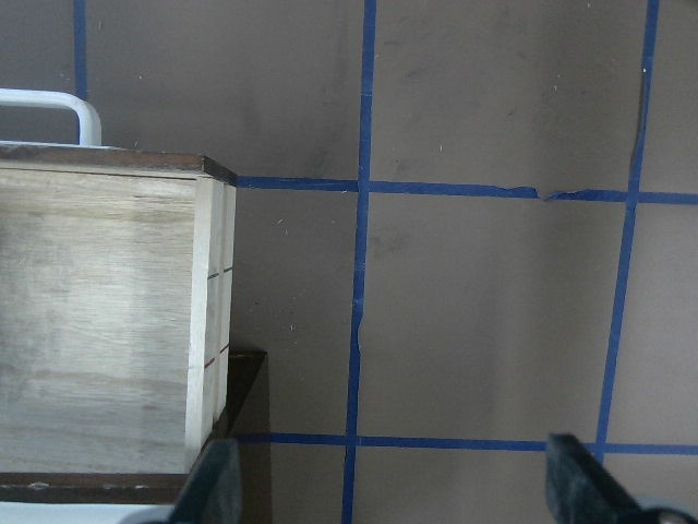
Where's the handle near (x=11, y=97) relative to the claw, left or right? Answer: left
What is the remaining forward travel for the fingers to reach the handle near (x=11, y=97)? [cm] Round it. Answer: 14 cm
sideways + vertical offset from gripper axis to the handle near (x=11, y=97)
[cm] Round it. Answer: 21 cm to the left, 14 cm up
